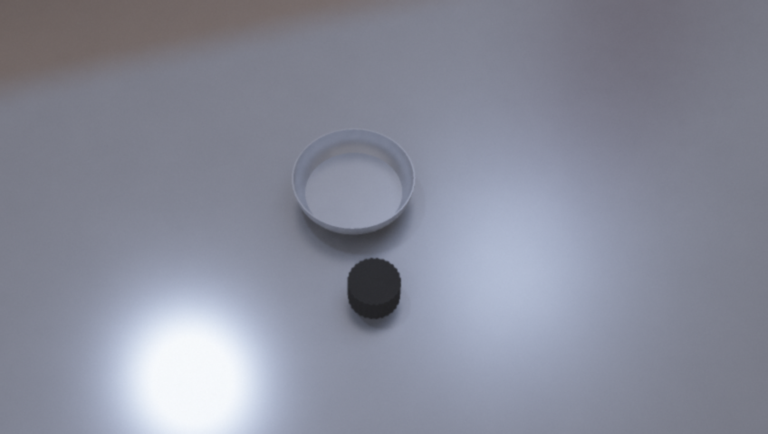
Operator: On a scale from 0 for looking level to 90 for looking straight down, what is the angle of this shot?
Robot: 57°.
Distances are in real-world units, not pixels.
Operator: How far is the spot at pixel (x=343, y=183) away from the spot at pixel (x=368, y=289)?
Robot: 132mm.
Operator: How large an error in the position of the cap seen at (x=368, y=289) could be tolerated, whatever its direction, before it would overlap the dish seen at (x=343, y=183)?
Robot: 30mm.
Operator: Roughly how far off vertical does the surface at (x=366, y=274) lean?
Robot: 90°.
